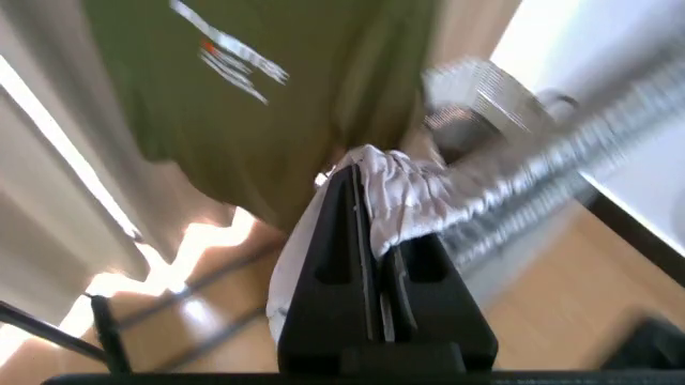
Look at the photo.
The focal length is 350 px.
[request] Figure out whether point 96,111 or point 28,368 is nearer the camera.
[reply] point 96,111
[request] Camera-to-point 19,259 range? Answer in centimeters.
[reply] approx. 66.4 cm
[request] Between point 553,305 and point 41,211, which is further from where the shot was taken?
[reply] point 553,305
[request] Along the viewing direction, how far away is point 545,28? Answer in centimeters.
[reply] approx. 112.2 cm
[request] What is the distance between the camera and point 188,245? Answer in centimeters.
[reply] approx. 97.6 cm
